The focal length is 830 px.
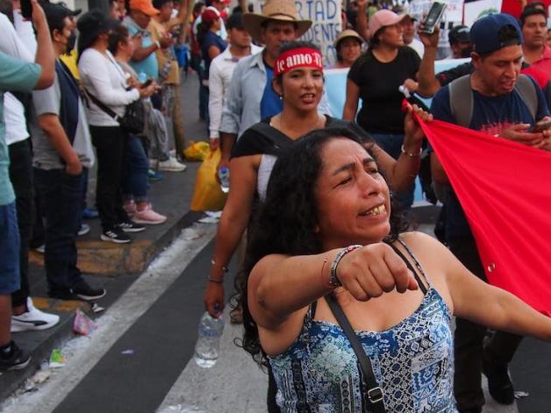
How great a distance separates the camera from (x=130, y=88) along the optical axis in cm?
762

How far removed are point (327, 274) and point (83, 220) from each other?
22.4ft

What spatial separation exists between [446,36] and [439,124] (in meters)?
15.1

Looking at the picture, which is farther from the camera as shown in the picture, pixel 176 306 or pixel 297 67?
pixel 176 306

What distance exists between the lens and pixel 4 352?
506cm

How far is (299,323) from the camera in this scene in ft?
6.75

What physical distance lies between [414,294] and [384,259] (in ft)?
1.97

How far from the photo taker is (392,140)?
6.82 metres

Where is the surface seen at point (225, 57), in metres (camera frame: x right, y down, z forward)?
(-0.47, -1.41, 8.02)

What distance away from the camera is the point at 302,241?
221 cm

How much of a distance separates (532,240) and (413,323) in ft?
6.29

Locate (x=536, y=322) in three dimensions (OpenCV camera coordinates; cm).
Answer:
(77, 34, 237)

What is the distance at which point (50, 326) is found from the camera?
5.80 metres

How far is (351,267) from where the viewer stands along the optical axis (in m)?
1.62

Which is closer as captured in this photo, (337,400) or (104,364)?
(337,400)

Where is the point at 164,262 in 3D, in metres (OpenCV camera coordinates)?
(-1.00, 0.51, 7.71)

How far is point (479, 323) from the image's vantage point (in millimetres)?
2355

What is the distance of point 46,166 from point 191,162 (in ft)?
18.3

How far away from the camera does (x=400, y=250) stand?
7.40 feet

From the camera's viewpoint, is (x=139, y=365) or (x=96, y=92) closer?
(x=139, y=365)

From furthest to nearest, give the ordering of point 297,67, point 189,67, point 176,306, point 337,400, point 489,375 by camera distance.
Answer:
point 189,67, point 176,306, point 489,375, point 297,67, point 337,400

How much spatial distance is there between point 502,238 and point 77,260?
14.7 feet

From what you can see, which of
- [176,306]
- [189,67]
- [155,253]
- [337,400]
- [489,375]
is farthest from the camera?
[189,67]
